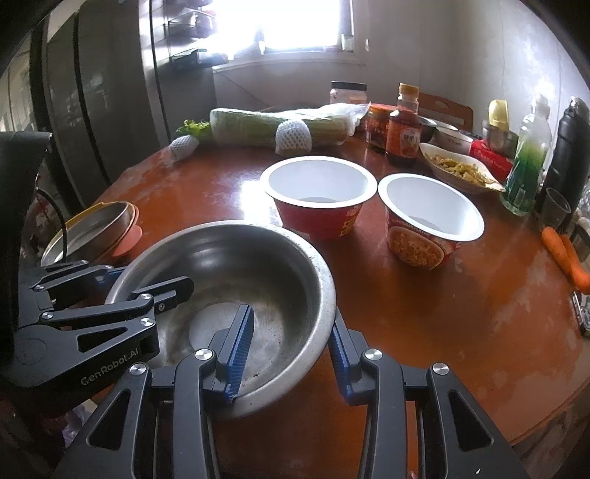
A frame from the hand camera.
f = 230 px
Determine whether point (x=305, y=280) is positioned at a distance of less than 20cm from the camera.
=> yep
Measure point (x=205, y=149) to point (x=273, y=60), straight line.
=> 103.4cm
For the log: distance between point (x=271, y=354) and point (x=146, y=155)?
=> 104.5cm
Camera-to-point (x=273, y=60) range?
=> 97.8cm
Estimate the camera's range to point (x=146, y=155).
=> 80.0cm
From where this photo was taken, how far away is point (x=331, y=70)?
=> 99.2cm
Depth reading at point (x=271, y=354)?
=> 13.4cm
